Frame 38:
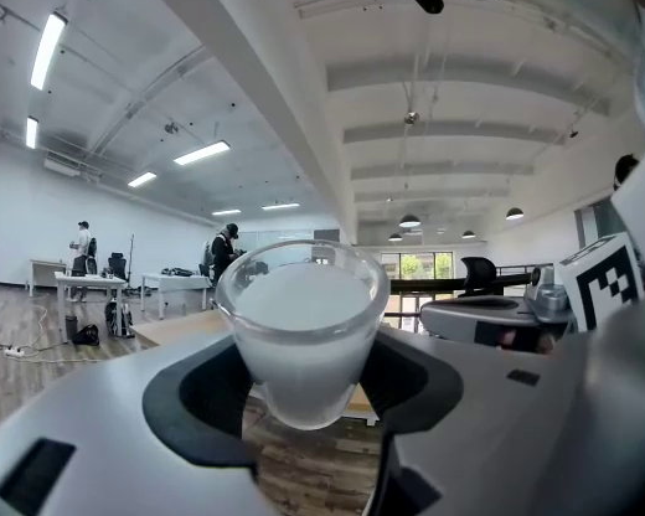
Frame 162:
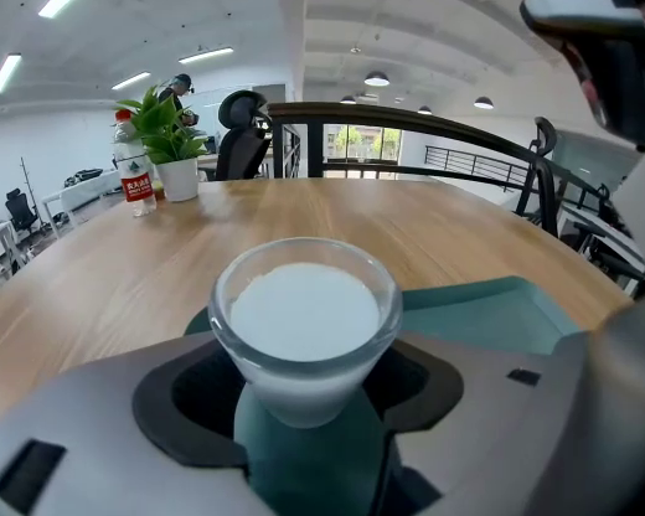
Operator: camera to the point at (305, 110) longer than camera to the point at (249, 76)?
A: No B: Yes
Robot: A: No
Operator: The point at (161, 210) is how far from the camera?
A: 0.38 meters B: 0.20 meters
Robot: A: 0.38 meters
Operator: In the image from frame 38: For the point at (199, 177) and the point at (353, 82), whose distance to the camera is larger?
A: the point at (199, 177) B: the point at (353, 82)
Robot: A: the point at (199, 177)
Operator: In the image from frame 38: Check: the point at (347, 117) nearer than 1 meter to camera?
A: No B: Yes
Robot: A: No
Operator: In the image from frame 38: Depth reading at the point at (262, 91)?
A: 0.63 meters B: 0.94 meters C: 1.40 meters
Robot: B: 0.94 meters
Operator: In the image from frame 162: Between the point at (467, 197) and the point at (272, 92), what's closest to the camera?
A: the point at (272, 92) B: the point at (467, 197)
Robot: B: the point at (467, 197)
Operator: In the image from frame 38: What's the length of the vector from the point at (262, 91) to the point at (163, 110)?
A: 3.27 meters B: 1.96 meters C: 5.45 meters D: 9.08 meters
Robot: A: 3.27 meters
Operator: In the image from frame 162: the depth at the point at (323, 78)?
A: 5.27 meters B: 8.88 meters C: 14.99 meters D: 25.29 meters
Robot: A: 5.27 meters
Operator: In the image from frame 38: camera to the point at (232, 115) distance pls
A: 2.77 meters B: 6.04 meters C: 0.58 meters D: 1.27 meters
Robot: A: 2.77 meters
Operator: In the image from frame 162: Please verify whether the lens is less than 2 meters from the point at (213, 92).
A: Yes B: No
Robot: B: No
